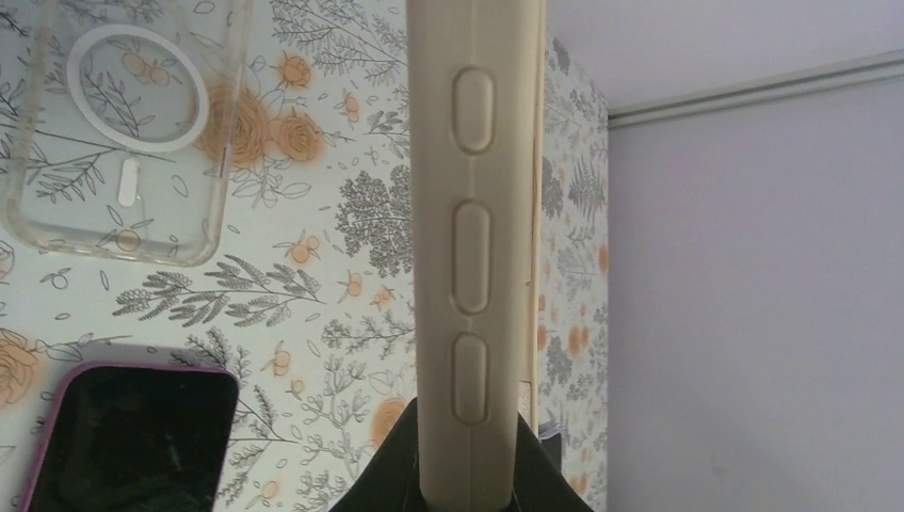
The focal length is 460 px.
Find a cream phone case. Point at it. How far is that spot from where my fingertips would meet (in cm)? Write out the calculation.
Where the fingertips would meet: at (462, 421), depth ≈ 9.5 cm
Cream phone case: at (475, 37), depth ≈ 4.1 cm
Forward = object depth − fingertip depth = 4.1 − 9.5 = -5.4 cm
Right of the fingertips ≈ 0.0 cm
Down from the fingertips ≈ -5.4 cm
Distance = √(forward² + right² + down²) = √((-5.4)² + 0.0² + (-5.4)²) = 7.6 cm
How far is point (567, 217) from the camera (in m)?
0.613
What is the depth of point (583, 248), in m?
0.660
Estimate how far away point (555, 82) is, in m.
0.594
